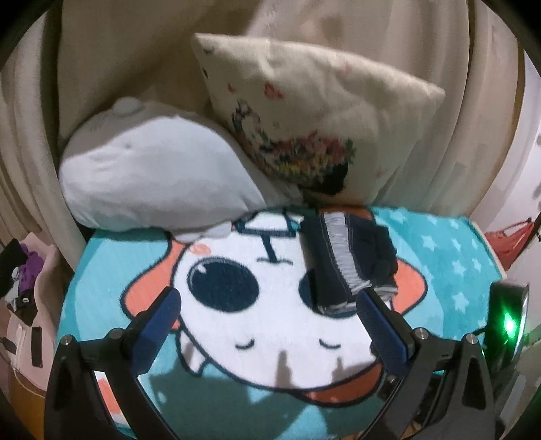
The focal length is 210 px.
range to the point at <187, 101> - 28.0 cm
the point at <391, 235> distance to camera - 39.1 cm
range to the point at <406, 330> - 6.6 cm
the point at <375, 389> z distance from camera - 18.5 cm
line length the point at <391, 235> to the point at <144, 379> - 50.0 cm
the point at <366, 357> distance to camera - 21.8 cm
depth to the point at <144, 379> - 16.8 cm
